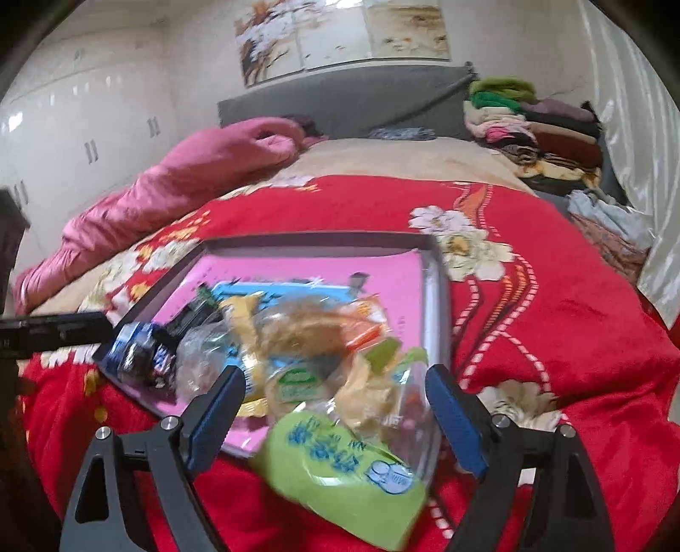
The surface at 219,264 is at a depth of 313 mm.
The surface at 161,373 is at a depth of 169 mm.
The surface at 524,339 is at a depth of 141 mm.
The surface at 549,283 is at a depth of 181 mm.
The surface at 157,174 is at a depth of 577 mm.
